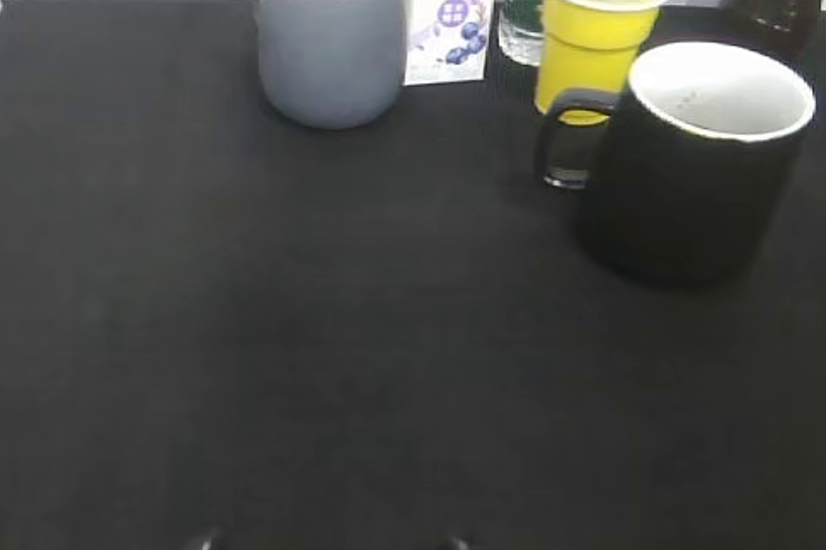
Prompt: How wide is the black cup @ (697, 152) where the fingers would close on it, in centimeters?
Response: 11.2 cm

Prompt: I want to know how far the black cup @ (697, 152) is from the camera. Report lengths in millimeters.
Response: 366 mm

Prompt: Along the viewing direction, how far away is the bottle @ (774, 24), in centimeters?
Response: 53.6 cm

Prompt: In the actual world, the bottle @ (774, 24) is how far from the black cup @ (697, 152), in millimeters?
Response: 246 mm

